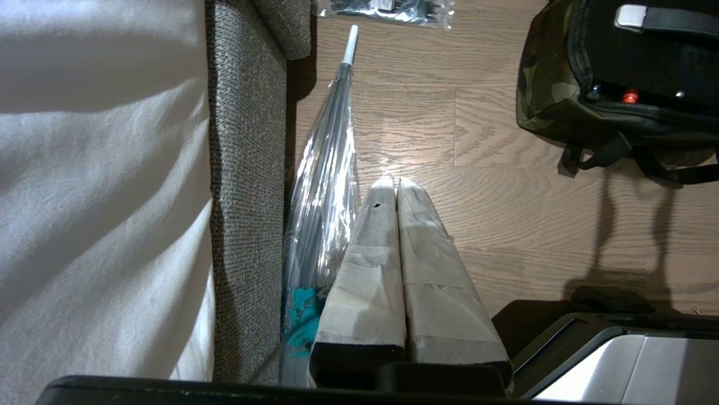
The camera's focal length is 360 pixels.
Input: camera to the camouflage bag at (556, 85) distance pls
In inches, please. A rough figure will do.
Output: 19
